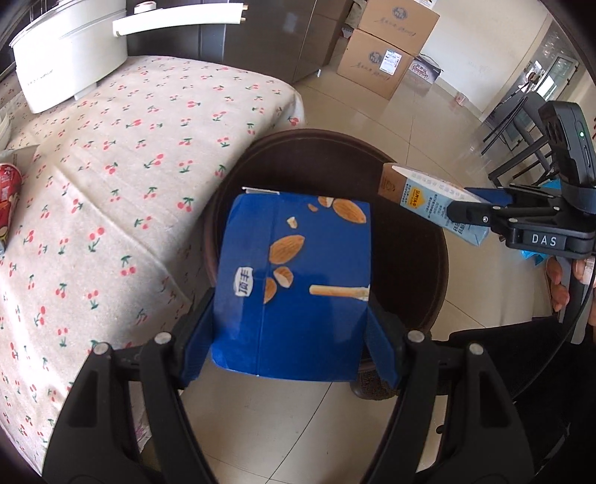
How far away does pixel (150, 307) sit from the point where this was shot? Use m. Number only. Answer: 0.129
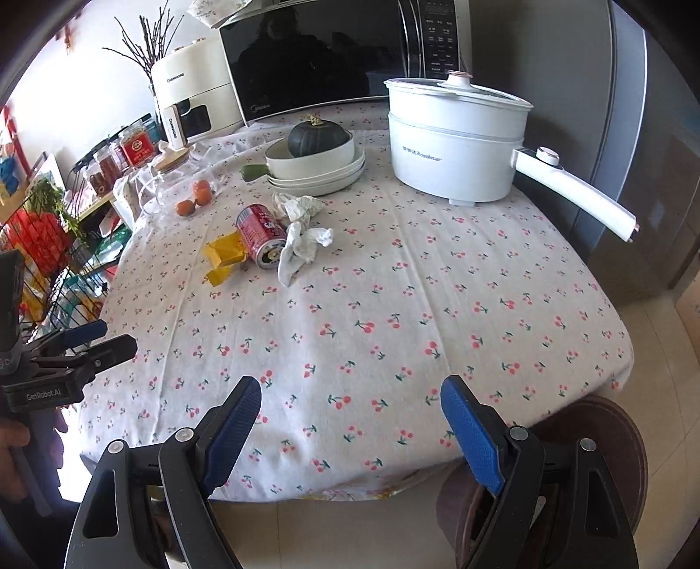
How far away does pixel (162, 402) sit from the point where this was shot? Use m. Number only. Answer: 0.228
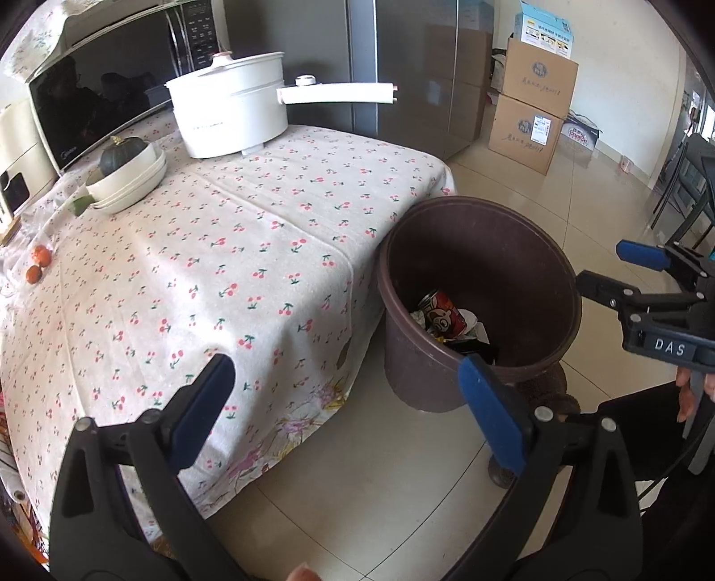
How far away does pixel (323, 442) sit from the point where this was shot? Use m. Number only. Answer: 0.412
